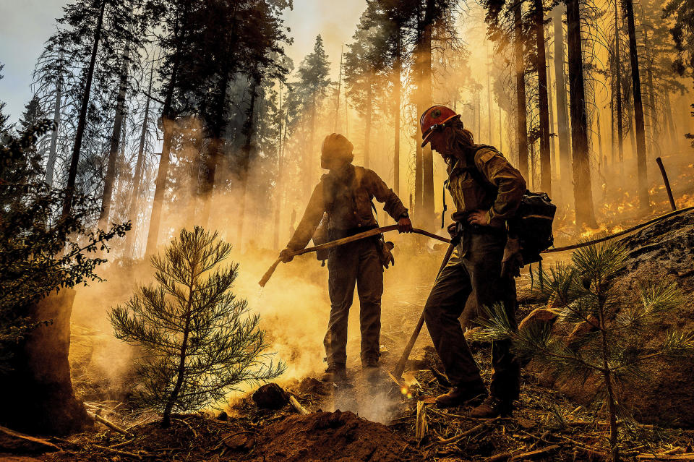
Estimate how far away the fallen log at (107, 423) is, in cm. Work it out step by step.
Edge pixels: (86, 412), (132, 436)
True size ≈ 41.5 cm
Apparent size = √((132 − 86)² + (436 − 412)²) = 52 px
Focal length ≈ 320 px
Depth = focal length × true size ÷ apparent size = 320 × 41.5 ÷ 52 = 255.4 cm
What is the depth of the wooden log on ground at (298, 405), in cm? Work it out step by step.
Edge pixels: (289, 396), (307, 414)
True size ≈ 25.0 cm
Apparent size = √((307 − 289)² + (414 − 396)²) = 25 px
Depth = focal length × true size ÷ apparent size = 320 × 25.0 ÷ 25 = 320.0 cm
